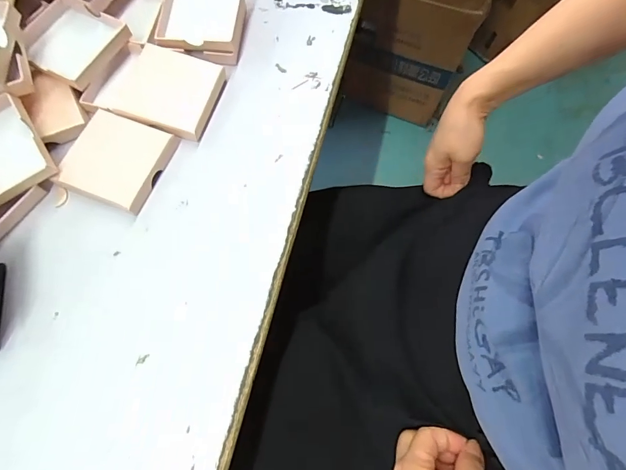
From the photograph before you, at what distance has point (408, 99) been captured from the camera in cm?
121.3

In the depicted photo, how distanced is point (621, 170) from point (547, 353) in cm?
9.4

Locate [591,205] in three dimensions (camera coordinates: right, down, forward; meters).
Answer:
(0.134, -0.014, 0.179)

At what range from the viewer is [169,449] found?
0.278 m

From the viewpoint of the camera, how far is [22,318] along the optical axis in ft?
0.958

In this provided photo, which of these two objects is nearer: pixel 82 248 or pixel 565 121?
pixel 82 248

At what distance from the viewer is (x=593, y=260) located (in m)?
0.170

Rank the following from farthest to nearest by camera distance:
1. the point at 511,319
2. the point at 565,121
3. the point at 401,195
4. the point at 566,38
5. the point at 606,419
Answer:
the point at 565,121, the point at 401,195, the point at 566,38, the point at 511,319, the point at 606,419

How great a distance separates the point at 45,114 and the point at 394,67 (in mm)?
956

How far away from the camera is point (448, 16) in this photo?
945 mm

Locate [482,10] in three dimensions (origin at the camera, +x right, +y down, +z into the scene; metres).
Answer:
(0.398, -0.527, 0.862)

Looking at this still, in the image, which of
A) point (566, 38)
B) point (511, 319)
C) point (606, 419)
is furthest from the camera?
point (566, 38)

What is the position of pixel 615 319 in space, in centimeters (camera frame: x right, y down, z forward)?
(12.4, 3.5, 15.3)

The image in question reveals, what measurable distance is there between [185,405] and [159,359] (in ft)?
0.143

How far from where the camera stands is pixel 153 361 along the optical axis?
0.308 meters

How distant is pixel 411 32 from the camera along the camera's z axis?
965mm

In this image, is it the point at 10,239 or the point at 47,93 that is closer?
the point at 10,239

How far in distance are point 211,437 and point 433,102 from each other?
1.202 m

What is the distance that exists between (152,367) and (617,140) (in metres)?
0.342

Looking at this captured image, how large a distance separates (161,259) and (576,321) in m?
0.308

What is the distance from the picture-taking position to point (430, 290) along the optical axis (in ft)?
1.112

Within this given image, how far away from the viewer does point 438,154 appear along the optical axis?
411 millimetres

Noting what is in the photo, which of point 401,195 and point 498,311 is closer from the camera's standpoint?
point 498,311
